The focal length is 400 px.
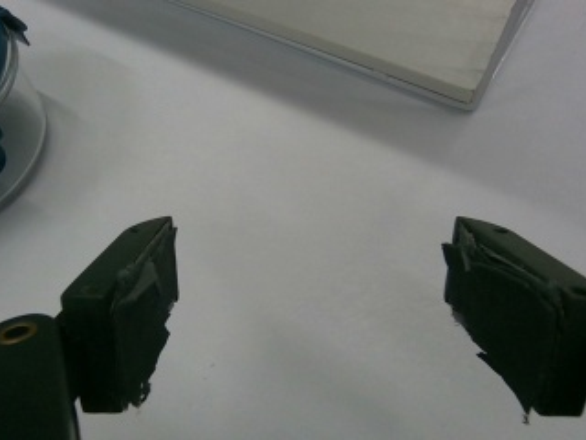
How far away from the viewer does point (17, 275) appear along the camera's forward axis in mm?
203

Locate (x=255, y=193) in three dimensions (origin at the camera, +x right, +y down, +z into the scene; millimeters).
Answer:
(-21, -14, 216)

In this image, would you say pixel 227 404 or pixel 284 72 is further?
pixel 284 72

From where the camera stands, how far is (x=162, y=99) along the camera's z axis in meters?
0.255

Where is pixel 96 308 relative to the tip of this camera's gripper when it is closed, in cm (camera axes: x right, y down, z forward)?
(-3.7, 0.6, -4.8)

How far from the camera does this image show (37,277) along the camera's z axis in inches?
7.93

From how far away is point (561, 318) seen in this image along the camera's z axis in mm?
68

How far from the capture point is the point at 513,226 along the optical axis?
0.195m

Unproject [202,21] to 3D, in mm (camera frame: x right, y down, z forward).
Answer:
(-67, -146, 289)

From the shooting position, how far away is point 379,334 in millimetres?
176

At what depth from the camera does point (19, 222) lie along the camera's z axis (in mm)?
218

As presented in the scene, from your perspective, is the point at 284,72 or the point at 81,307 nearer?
the point at 81,307

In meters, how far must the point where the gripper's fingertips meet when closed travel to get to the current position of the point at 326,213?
0.096

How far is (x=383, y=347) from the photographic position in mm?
173

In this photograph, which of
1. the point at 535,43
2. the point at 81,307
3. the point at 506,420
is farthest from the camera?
the point at 535,43

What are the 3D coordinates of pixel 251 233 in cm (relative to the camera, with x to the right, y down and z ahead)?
(-2.1, 0.7, 20.4)

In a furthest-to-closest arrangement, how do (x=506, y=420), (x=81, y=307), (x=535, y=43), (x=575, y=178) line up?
(x=535, y=43) → (x=575, y=178) → (x=506, y=420) → (x=81, y=307)

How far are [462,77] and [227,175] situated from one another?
142 mm

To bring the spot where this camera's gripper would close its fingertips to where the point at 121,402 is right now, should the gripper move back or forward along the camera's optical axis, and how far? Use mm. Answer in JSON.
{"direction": "back", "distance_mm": 44}

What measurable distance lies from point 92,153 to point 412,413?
0.223 m

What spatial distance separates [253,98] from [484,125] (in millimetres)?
135

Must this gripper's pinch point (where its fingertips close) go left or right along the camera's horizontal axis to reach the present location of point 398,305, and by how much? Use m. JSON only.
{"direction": "right", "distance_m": 0.043}

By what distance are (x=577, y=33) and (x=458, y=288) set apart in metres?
0.245

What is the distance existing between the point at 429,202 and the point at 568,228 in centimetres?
6.4

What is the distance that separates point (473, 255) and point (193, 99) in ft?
0.695

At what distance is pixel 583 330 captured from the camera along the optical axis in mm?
68

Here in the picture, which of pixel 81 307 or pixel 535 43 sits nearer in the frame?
pixel 81 307
